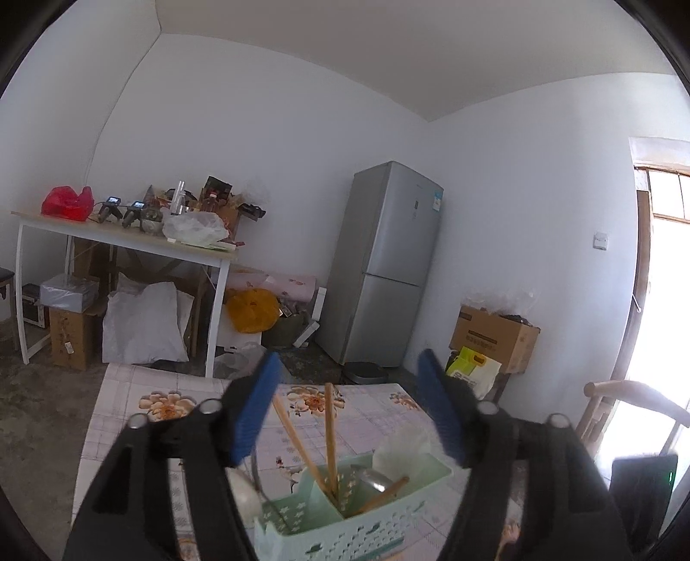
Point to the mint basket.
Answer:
(345, 531)

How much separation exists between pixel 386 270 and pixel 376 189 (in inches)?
24.58

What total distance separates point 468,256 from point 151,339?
2.124 m

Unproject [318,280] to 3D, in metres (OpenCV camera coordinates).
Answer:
(-0.233, -0.084, 2.296)

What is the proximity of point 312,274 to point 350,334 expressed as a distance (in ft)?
2.217

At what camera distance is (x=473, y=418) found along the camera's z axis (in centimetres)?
7.3

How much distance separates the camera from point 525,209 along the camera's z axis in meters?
1.411

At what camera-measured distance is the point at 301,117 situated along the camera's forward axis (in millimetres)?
1951

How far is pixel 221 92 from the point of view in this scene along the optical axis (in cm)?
161.0

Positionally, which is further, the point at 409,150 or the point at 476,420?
the point at 409,150

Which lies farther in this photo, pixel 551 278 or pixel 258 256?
pixel 258 256

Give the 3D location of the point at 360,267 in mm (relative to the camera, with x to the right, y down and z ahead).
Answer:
(114, -163, 1913)

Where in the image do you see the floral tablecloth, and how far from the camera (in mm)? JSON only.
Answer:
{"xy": [380, 414], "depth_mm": 551}

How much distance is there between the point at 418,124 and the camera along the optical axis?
7.974 ft

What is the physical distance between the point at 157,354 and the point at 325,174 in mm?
1886

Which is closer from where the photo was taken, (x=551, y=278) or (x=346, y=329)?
(x=551, y=278)

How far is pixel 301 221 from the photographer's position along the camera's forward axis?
2.150m

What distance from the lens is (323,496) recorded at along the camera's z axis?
167 mm

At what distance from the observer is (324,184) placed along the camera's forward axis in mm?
2163
